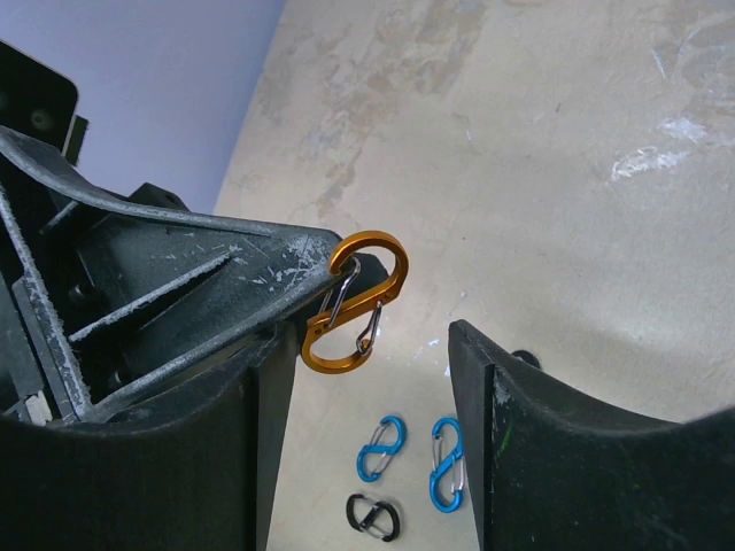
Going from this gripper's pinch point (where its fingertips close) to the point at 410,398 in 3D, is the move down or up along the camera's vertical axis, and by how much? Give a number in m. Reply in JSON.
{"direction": "down", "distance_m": 0.061}

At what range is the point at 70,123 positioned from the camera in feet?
0.63

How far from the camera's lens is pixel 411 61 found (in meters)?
0.37

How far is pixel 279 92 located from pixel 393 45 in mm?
210

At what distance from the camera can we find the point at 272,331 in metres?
0.13

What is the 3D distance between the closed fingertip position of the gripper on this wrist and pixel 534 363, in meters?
0.12

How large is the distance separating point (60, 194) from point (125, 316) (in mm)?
51

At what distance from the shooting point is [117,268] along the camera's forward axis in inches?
5.47

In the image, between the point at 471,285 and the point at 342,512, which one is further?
the point at 342,512

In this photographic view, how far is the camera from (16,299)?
12.8cm

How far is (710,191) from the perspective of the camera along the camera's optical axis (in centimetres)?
19.3

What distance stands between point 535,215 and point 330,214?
8.16 inches

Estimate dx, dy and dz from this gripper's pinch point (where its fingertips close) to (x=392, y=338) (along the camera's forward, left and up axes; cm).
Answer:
(16.9, -1.3, -2.4)

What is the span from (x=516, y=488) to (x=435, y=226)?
24.3 centimetres

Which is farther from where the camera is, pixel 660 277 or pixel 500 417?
pixel 660 277

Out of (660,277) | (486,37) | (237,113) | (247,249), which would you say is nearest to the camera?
(247,249)

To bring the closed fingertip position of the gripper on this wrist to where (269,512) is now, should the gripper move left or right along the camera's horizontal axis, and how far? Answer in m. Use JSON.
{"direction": "left", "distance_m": 0.026}

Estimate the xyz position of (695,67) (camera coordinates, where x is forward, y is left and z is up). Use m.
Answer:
(0.207, -0.149, 0.100)

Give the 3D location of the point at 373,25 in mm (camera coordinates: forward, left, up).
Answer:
(425, 1, 243)

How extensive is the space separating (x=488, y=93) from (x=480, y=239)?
10.1 centimetres

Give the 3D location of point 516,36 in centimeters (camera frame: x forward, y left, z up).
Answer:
(29.1, -9.2, 16.0)

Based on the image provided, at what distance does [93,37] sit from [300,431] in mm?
525

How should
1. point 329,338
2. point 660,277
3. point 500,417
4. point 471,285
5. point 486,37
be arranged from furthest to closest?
point 329,338 → point 486,37 → point 471,285 → point 660,277 → point 500,417

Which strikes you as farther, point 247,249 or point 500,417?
point 247,249

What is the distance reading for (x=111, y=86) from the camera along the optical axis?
55.9 cm

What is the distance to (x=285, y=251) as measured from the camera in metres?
0.13

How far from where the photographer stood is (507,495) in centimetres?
8.5
